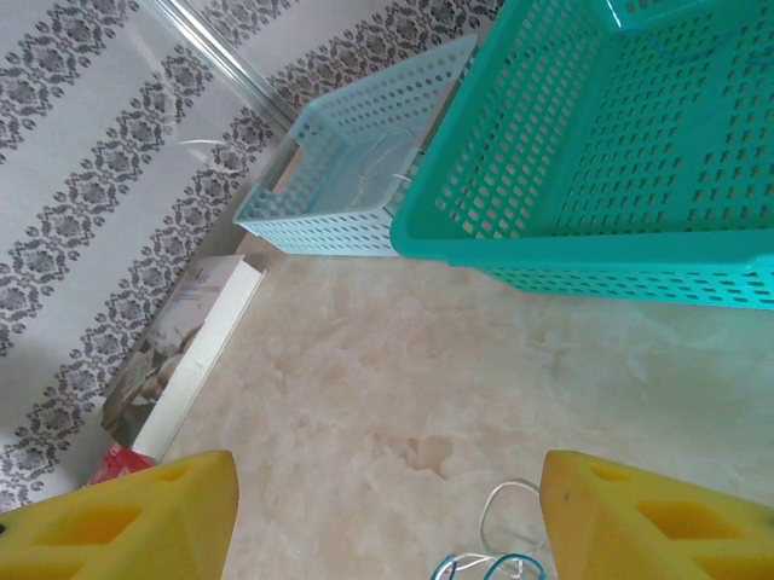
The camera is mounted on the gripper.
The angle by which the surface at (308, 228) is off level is 86 deg.
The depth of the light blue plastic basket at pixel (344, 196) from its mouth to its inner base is 8 cm.
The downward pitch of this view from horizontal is 36 deg.
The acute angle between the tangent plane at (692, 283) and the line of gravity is 15 deg.
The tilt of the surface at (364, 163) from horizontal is 1 deg.
